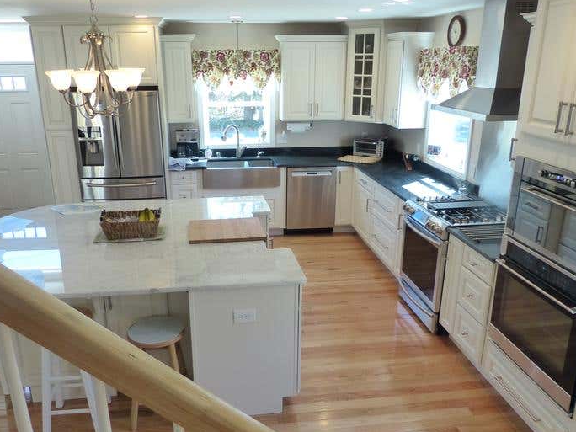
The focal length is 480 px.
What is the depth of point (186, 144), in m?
5.746
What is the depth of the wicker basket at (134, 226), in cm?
315.2
